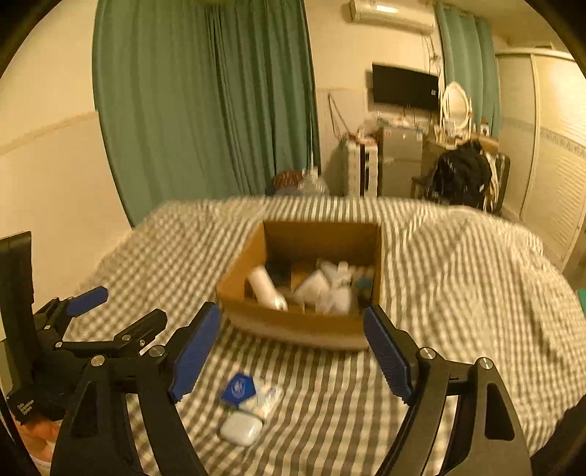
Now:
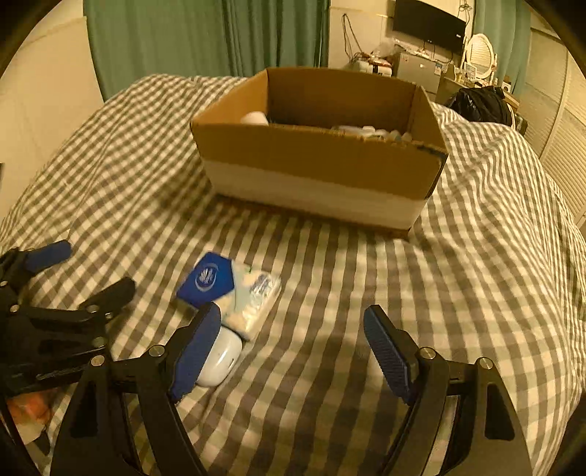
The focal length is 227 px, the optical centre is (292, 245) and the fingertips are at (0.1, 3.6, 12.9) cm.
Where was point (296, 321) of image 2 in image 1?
[293, 411]
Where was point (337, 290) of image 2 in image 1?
[317, 392]
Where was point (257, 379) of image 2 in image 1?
[272, 440]
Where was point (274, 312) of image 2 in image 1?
[280, 407]
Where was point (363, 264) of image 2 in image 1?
[334, 375]
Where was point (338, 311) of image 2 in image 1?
[317, 404]
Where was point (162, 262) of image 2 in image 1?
[205, 375]
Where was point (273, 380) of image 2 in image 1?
[280, 440]
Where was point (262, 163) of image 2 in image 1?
[265, 319]
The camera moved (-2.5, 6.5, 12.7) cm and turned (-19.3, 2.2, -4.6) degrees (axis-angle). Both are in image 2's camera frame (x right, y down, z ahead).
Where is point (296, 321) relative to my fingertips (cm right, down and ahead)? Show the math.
In image 1: (293, 411)
Lens distortion: too large to triangulate
Estimated depth ≈ 15.7 cm
Right of the camera ≈ 0.3 cm
Down from the camera ≈ 5.5 cm
From the fingertips = (right, down, depth) - fingertips = (0.3, 5.5, 15.7) - (0.1, 3.6, 12.9) = (0.2, 1.9, 2.8) cm
Between the fingers? no
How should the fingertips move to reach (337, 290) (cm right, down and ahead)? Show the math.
In image 1: (317, 392)
Lens distortion: noticeable, but triangulation still works here
With the camera's turn undone = (317, 392) rotated by (19.3, -2.2, 4.6) degrees = (298, 301)
Shift in x = 298 - 337 = -39 px
Pixels from centre = 298 - 292 = 6 px
Depth = (focal length · move right - pixels from centre · move ahead) / shift = (227 · (-2.5) - 6 · 12.7) / (-39) = (-567.5 - 76.2) / (-39) = -643.7 / (-39) = 16.5 cm
Right of the camera = (x - centre x) · depth / focal length = (337 - 292) · 16.5 / 227 = 3.3 cm
Down from the camera = (y - centre y) · depth / focal length = (290 - 245) · 16.5 / 227 = 3.3 cm
From the fingertips = (right, down, depth) - fingertips = (3.3, 3.3, 16.5) - (0.1, 3.6, 12.9) = (3.2, -0.3, 3.6) cm
Between the fingers? no
